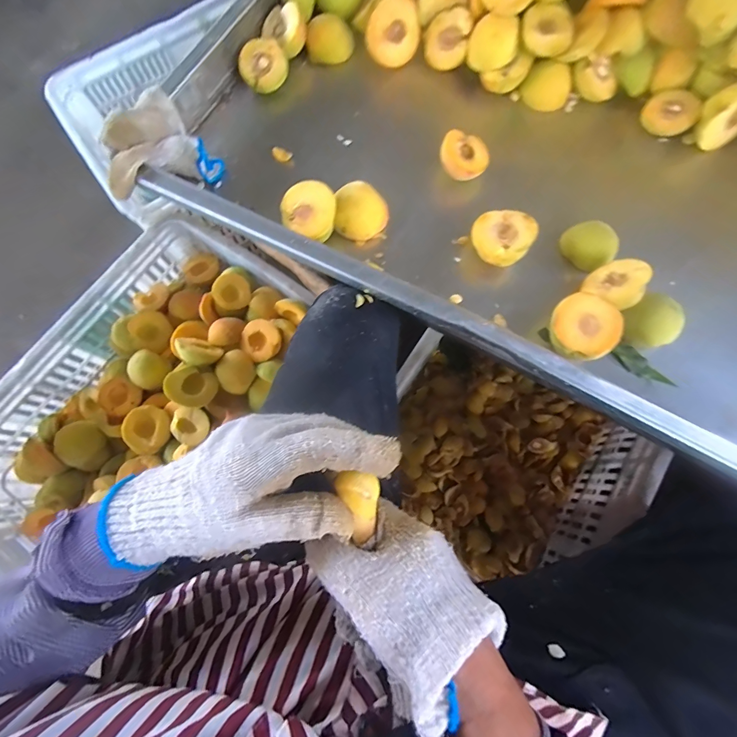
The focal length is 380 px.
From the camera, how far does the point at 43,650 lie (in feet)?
0.715

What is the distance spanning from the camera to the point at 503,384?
633 mm

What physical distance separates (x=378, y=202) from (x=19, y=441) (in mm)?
651

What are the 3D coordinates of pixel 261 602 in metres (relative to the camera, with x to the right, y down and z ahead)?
(-0.081, 0.178, 0.287)

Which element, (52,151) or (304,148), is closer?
(304,148)

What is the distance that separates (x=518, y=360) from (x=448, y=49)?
1.378ft

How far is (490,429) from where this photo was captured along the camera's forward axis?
639 millimetres

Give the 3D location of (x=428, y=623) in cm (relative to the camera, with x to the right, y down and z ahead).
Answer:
(3.0, 12.8, 19.0)

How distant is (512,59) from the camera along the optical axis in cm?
45.7

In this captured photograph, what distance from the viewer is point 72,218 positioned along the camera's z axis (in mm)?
1340

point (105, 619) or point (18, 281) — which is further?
point (18, 281)

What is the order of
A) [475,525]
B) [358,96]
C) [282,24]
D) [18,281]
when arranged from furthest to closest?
[18,281] → [475,525] → [358,96] → [282,24]

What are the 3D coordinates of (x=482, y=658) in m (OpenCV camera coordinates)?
(0.058, 0.147, 0.192)

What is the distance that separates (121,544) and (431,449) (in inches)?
18.71

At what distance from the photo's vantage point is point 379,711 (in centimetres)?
21.4

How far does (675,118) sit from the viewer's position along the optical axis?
0.447 meters

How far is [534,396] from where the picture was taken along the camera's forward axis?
65.4cm

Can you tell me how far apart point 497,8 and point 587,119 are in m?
0.170

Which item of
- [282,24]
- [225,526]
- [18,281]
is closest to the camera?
[225,526]

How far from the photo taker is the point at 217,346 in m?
0.559

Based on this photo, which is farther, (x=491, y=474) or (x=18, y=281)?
(x=18, y=281)

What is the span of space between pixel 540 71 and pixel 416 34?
164 mm

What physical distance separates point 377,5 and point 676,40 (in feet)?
1.157
